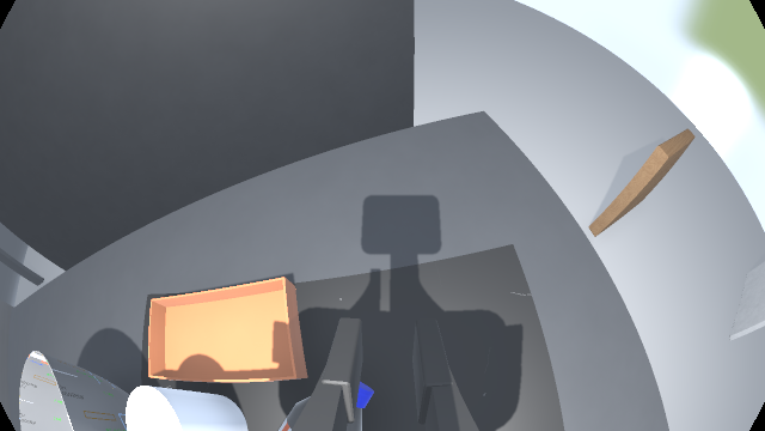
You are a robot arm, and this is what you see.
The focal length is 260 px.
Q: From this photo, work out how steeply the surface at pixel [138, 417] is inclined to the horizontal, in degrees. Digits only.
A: 89
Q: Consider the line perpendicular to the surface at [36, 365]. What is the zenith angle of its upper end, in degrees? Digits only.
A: 89
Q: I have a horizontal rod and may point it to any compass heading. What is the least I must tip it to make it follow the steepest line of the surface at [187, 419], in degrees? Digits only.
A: 90
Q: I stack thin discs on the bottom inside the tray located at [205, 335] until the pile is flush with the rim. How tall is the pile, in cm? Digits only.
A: 2.2
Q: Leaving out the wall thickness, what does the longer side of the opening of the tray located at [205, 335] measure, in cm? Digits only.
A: 15.5
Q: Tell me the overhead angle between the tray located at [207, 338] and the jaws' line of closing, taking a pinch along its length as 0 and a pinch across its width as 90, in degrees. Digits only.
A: 14
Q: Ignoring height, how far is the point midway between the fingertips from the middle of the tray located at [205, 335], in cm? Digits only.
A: 15.3
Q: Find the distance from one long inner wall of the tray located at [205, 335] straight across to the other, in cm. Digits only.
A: 7.5
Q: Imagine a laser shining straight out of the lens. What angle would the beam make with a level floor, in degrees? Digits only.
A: 57
